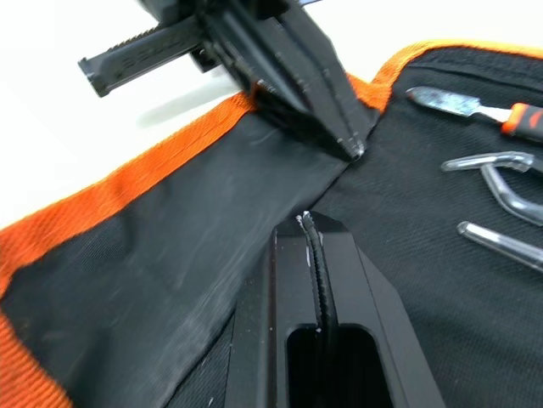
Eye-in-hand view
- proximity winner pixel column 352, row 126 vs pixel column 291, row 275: Pixel column 291, row 275.
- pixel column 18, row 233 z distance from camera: 10.0 centimeters.
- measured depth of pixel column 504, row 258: 8.9 centimeters.
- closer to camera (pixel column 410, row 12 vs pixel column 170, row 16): Pixel column 170, row 16.
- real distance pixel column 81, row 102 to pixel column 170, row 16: 7.1 centimeters.
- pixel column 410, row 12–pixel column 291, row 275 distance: 17.8 centimeters.
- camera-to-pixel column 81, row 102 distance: 16.0 centimeters.
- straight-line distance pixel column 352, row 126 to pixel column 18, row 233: 11.0 centimeters.
